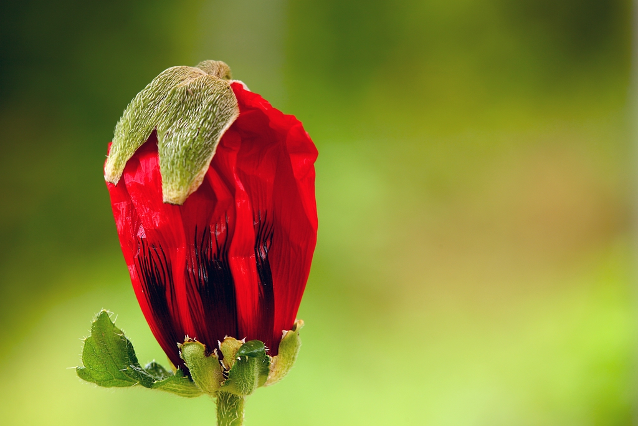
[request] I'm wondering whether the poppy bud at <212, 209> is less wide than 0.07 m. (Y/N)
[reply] Y
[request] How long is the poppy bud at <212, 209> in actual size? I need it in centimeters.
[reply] Looks like 5.4 cm.
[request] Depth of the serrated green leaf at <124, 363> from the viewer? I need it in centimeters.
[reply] Around 14.2 cm.
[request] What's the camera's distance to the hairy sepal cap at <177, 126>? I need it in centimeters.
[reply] It's about 13.1 cm away.
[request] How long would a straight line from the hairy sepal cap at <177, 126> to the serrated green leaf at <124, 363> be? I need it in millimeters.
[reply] Best guess: 43 mm.
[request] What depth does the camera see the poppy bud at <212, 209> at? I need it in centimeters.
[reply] Close to 13.6 cm.
